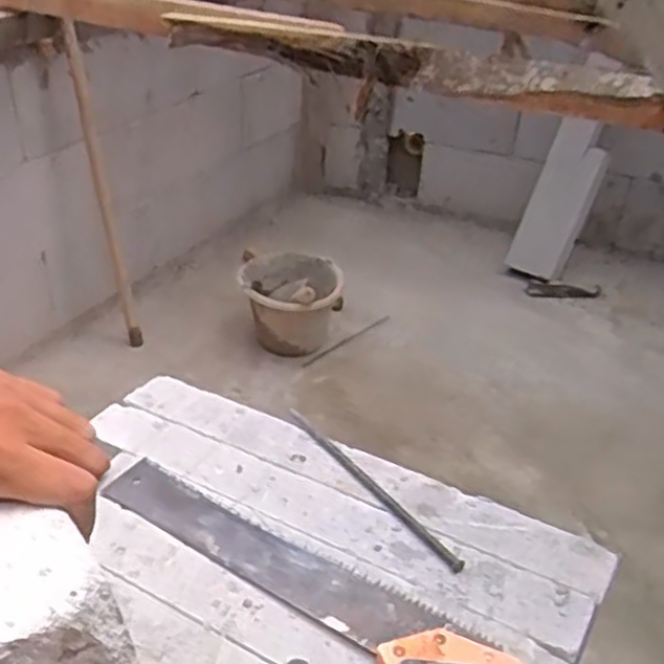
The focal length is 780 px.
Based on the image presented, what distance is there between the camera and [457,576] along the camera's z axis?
74.7 centimetres

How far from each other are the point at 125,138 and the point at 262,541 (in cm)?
128.0

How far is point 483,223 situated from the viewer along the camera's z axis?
7.427 feet

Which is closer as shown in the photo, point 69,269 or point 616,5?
point 616,5

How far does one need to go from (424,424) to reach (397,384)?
0.555ft

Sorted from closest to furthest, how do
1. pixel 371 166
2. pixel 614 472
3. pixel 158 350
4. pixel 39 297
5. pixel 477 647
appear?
pixel 477 647 → pixel 614 472 → pixel 39 297 → pixel 158 350 → pixel 371 166

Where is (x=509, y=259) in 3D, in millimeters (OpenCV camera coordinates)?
(459, -186, 2093)

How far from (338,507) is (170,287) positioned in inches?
49.25

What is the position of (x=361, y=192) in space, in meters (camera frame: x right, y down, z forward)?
(0.085, -0.415, 2.382)

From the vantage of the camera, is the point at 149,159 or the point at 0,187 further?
the point at 149,159

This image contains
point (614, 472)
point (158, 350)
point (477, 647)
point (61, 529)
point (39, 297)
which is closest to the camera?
point (61, 529)

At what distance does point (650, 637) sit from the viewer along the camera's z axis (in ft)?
3.80

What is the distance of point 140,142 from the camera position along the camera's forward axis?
5.937 ft

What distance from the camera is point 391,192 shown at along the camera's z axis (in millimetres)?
2407

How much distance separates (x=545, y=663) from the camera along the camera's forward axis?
675 mm

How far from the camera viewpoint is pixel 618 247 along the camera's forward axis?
2.12 metres

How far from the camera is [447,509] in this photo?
82.5 cm

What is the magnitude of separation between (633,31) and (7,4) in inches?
46.68

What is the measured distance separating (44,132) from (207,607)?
121.1 cm

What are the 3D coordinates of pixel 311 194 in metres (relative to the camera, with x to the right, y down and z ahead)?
(-0.066, -0.417, 2.410)

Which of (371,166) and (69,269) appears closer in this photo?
(69,269)

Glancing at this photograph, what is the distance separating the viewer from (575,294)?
193.3 cm

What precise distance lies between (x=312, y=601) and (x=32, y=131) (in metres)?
1.25
